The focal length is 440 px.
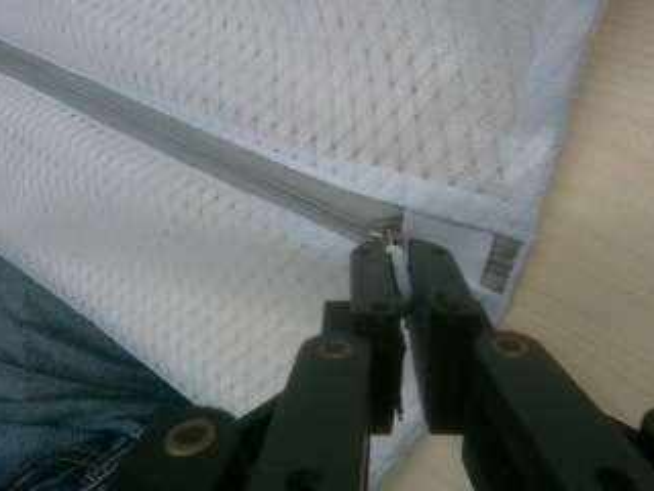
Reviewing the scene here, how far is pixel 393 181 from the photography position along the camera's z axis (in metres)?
0.145

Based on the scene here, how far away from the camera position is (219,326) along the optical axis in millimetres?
182

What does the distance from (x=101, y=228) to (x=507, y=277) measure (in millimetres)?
176

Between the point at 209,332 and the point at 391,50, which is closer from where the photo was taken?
the point at 391,50

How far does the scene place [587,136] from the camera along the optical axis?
125 millimetres

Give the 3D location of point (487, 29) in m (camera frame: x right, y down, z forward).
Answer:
(0.050, -0.067, 0.135)

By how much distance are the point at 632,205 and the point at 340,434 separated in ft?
0.370

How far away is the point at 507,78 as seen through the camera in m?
0.133

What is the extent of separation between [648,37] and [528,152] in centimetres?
4.4

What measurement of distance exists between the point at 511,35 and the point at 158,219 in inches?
5.88

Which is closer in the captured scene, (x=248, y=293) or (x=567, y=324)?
(x=567, y=324)

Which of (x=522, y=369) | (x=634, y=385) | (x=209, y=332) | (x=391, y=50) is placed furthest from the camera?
(x=209, y=332)

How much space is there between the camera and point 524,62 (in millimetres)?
130

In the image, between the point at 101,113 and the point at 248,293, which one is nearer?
the point at 248,293

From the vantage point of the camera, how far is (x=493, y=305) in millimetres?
135

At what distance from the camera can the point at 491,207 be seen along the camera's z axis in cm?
13.4

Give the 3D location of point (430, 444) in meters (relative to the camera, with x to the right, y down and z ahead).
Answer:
(0.033, 0.064, 0.140)

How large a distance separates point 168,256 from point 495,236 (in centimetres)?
13.2

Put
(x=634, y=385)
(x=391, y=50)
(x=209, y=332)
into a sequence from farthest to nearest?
(x=209, y=332)
(x=391, y=50)
(x=634, y=385)

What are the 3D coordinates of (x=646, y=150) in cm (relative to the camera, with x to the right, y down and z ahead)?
(9.0, -2.7, 11.8)

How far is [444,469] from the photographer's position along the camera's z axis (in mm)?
136

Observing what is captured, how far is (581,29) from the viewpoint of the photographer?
0.395 ft

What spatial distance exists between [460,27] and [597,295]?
0.304ft
